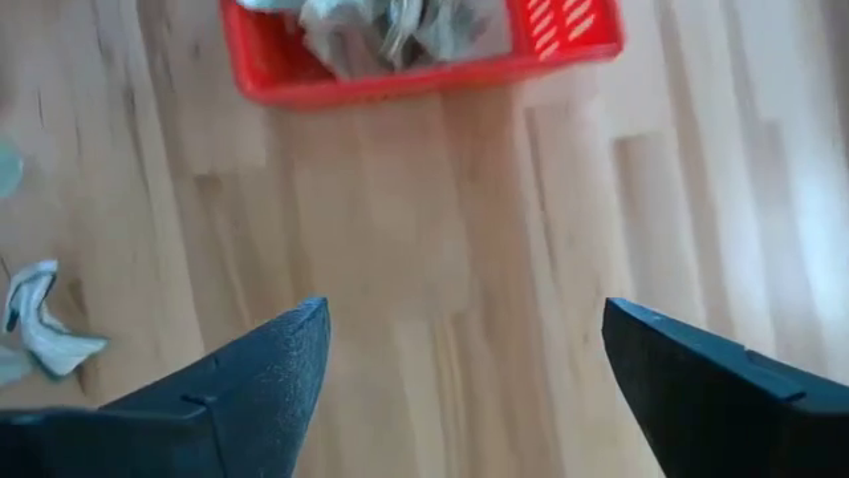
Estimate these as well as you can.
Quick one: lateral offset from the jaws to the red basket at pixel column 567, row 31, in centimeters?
5.2 centimeters to the right.
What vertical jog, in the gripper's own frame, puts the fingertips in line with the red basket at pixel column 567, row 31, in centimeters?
7.6 centimeters up.
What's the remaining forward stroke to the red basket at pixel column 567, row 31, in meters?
Approximately 0.120 meters.
